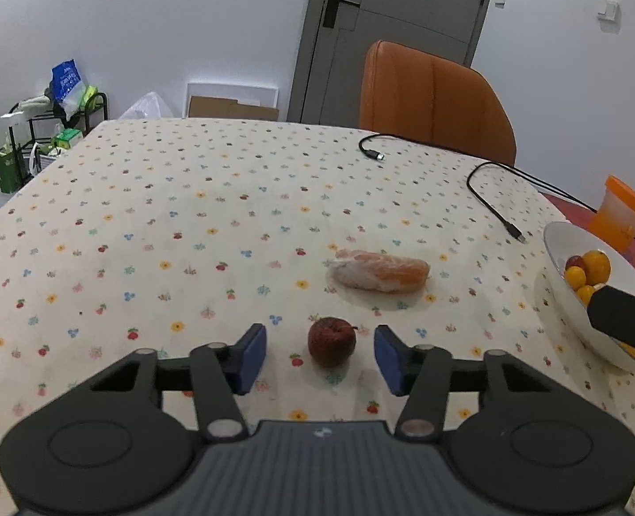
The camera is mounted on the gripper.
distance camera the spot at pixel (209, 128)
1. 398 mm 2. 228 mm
1

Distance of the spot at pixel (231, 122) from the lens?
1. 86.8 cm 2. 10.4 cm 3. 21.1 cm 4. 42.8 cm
4

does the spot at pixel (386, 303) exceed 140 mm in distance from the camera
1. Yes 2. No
1

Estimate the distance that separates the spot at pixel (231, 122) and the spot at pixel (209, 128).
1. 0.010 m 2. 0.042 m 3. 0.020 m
2

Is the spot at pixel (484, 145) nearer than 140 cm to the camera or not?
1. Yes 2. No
1

